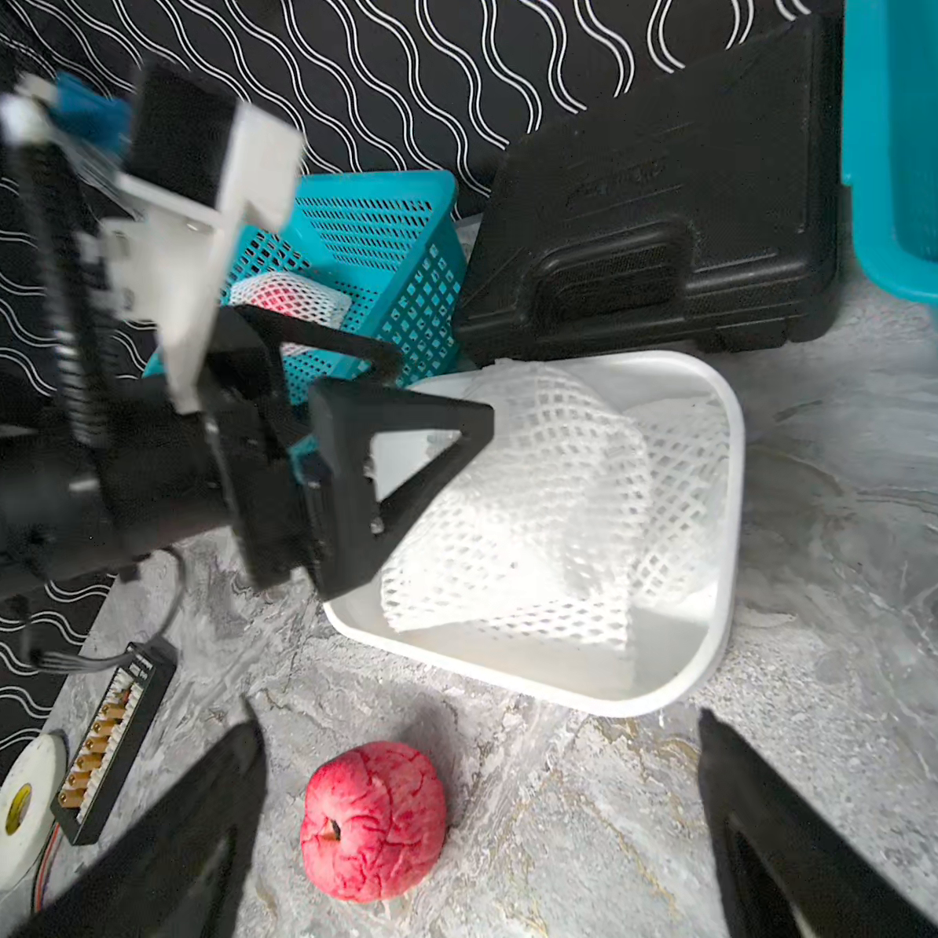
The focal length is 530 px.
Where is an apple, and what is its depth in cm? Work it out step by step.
Position in the image: (374, 821)
Edge pixels: (302, 822), (447, 822)
Size in the image = 447 - 302 = 145 px
Physical size ≈ 7.4 cm
Depth = focal length × physical size / size in the image = 530 × 7.4 / 145 = 27.0 cm
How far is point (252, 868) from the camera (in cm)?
34.9
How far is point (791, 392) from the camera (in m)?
0.29
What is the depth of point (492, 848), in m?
0.27
